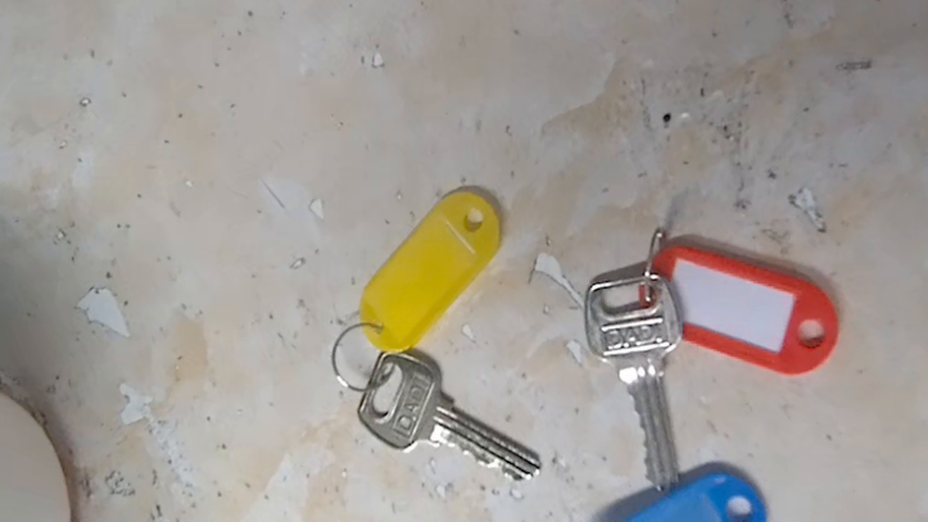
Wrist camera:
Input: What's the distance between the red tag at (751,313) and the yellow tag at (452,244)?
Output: ~79 millimetres
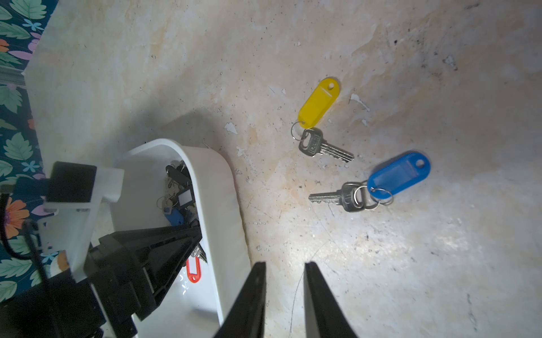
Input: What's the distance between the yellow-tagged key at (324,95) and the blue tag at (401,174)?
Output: ~89 millimetres
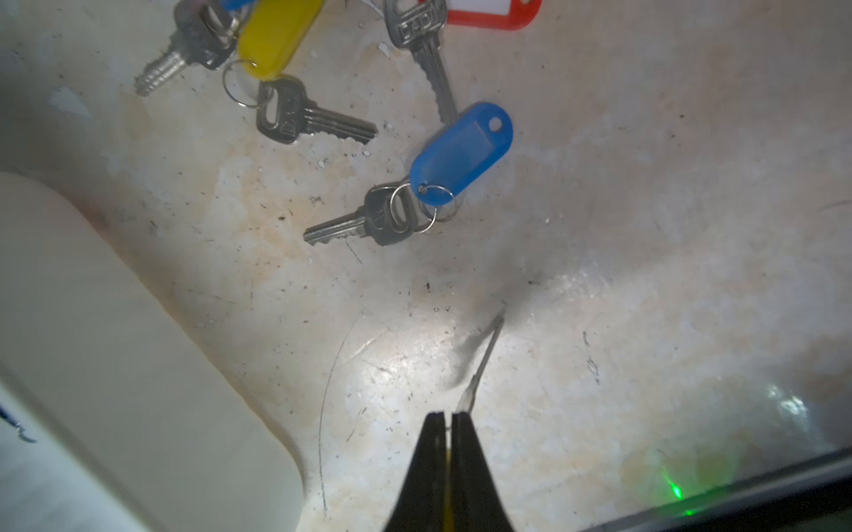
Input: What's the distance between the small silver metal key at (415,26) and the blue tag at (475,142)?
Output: ~49 millimetres
